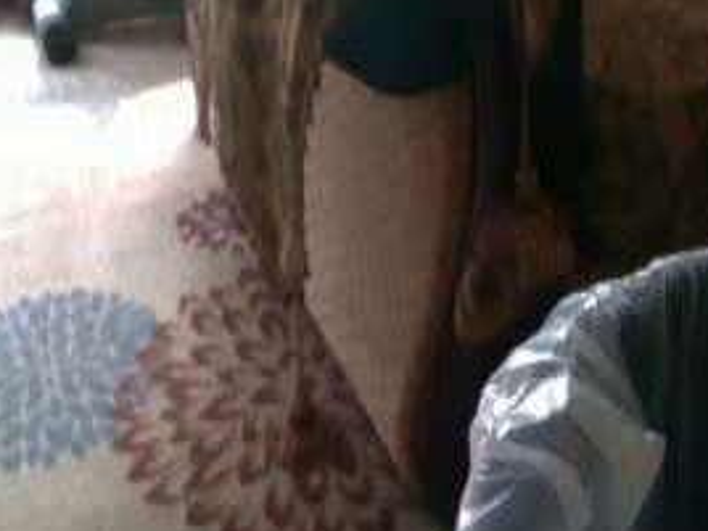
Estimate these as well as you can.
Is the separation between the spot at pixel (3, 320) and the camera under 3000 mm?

yes

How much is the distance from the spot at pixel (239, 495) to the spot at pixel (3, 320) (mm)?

577 mm

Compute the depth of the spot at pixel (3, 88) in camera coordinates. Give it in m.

2.276 m

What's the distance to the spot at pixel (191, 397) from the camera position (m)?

1.377 m

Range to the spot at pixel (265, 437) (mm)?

1312 mm

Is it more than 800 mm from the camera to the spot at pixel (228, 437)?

yes

